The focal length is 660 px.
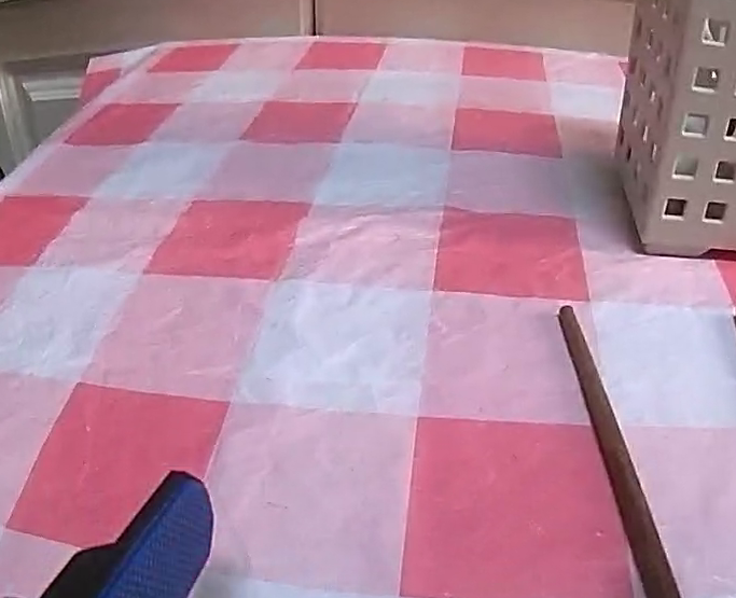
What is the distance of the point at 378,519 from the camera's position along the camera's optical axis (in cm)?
16.3

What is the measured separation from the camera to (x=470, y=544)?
0.156 m

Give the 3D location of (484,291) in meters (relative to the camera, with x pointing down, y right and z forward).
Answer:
(-0.003, 0.041, 0.234)

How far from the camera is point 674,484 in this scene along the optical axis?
164 mm

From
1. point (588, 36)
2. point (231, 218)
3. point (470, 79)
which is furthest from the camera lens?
point (588, 36)

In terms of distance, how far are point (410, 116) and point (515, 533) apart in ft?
0.846

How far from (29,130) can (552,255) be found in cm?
54.3

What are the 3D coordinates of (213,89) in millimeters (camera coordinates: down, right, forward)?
(-132, -102, 407)

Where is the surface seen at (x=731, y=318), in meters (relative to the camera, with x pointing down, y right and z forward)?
(0.007, 0.131, 0.216)

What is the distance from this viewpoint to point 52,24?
1.646 ft

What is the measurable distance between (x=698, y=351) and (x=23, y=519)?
0.718ft

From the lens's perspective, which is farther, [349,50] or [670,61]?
[349,50]

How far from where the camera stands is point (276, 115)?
1.198ft

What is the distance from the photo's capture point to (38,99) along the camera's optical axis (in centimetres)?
55.5

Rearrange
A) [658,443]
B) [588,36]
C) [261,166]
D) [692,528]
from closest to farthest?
[692,528] → [658,443] → [261,166] → [588,36]

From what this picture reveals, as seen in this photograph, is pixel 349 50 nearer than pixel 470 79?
No

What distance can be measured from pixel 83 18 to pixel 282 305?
41.4 centimetres

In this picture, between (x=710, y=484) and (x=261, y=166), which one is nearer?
(x=710, y=484)

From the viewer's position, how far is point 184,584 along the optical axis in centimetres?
10.9

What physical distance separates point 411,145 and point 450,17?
0.188 m

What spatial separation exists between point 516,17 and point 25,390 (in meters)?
0.407

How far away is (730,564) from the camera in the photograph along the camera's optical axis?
0.464ft

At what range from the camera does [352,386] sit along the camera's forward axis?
0.201 metres
